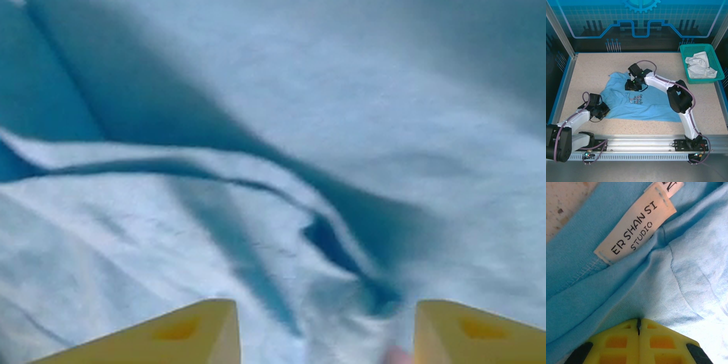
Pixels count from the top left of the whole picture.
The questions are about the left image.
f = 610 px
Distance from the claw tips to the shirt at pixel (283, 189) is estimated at 0.063 m.
